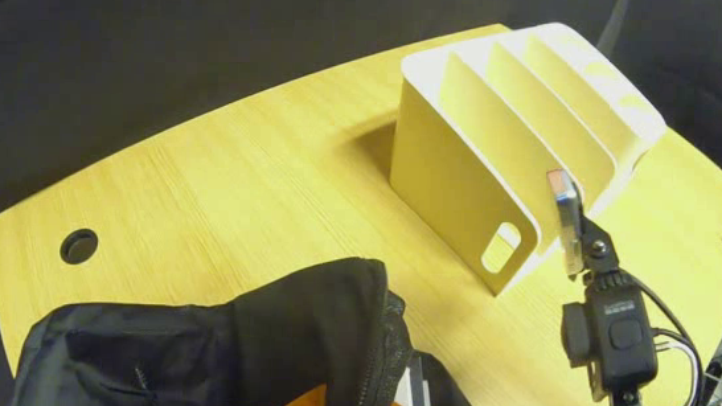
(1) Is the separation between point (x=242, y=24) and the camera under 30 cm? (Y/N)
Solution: N
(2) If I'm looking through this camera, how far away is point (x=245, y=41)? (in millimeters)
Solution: Approximately 533 mm.
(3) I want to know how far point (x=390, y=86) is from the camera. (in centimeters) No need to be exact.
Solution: Somewhere near 71 cm.
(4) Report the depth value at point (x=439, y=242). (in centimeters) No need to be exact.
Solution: It's roughly 49 cm from the lens.
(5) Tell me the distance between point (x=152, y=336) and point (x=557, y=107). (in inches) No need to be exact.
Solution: ~21 in
